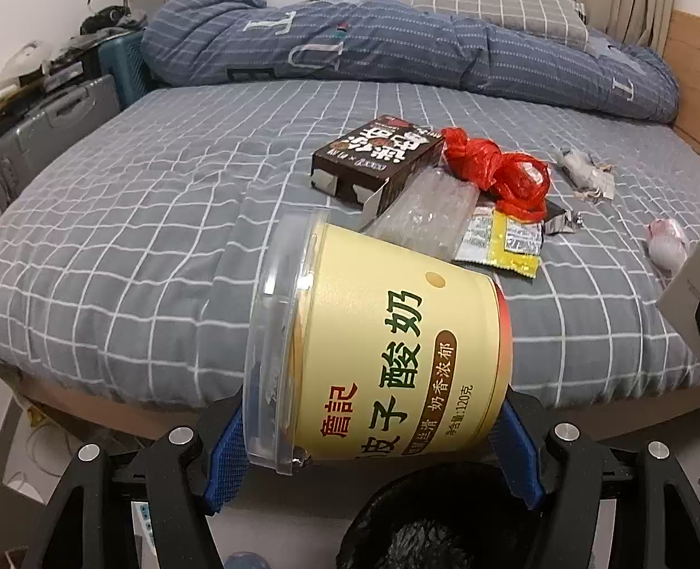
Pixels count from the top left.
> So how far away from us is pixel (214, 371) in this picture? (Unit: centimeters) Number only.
23.8
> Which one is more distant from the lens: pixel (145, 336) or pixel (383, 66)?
pixel (383, 66)
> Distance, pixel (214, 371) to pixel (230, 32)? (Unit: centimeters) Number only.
100.9
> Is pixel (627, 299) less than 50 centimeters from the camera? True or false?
true
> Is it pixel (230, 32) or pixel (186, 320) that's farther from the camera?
pixel (230, 32)
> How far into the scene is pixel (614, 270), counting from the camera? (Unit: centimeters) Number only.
25.9
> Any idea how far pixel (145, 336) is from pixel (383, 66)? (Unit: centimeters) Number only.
85.0
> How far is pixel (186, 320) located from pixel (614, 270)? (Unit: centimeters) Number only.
38.4
